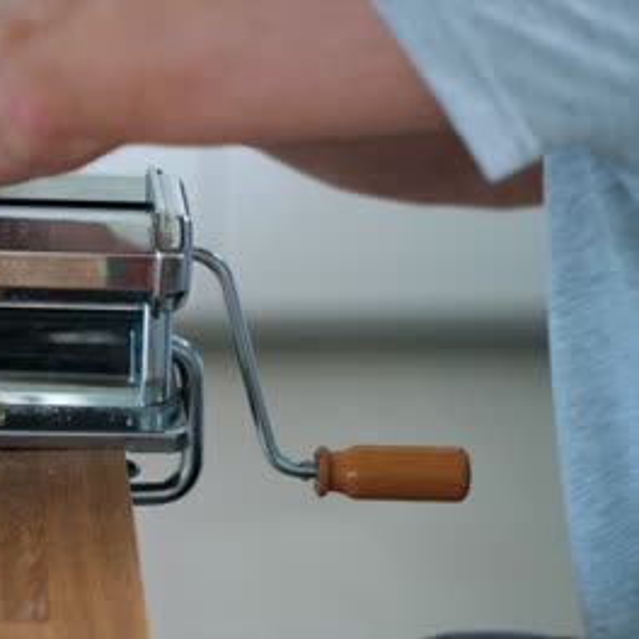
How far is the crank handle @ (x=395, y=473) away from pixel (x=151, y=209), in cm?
Roughly 19.4 centimeters in a straight line.

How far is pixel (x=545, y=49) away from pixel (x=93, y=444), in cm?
Roughly 37.9 centimeters in a straight line.

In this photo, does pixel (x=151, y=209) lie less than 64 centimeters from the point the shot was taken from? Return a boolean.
false

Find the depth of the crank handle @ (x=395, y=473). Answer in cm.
About 156.1 centimeters from the camera.

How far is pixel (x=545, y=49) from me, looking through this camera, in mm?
Around 1316 millimeters.

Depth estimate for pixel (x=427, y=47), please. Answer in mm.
Looks like 1333 millimeters.

